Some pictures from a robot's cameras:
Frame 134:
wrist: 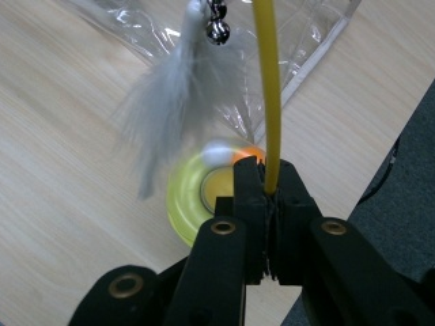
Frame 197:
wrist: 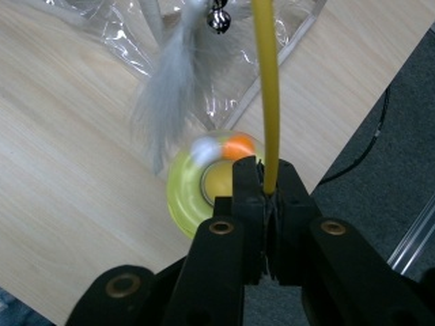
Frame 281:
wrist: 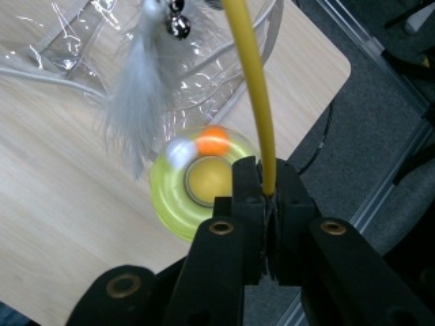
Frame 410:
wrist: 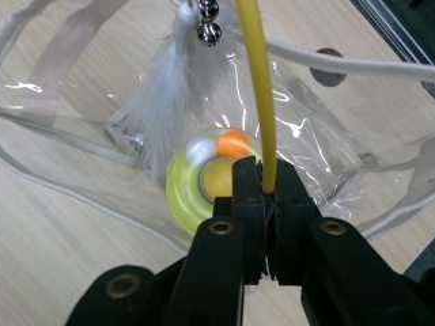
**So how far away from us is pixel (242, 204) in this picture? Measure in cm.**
Depth: 8.1 cm.

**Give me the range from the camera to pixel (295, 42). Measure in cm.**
It's about 36.1 cm away.

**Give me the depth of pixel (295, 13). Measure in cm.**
Its depth is about 36.4 cm.

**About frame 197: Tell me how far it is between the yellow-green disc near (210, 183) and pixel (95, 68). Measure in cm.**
23.9 cm

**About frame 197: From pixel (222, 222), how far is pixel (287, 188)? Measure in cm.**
Roughly 2.4 cm.

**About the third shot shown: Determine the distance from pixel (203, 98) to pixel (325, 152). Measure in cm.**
Around 87.0 cm.

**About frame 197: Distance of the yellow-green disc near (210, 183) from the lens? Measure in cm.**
Around 17.1 cm.

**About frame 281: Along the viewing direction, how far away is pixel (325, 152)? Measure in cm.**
Looks like 117.7 cm.

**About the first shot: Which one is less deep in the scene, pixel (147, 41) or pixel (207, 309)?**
I'd say pixel (207, 309).

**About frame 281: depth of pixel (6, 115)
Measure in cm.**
Around 39.3 cm.

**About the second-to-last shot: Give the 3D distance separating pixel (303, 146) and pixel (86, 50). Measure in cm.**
They're about 91.4 cm apart.

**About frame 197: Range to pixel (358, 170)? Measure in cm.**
About 101.0 cm from the camera.

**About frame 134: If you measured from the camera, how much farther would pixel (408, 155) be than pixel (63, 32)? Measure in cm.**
My estimate is 67.8 cm.

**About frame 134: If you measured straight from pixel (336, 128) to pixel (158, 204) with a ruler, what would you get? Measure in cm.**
Straight line: 20.4 cm.

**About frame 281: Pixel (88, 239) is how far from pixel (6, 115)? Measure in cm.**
19.3 cm or so.

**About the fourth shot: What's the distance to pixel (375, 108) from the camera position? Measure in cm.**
36.1 cm or so.

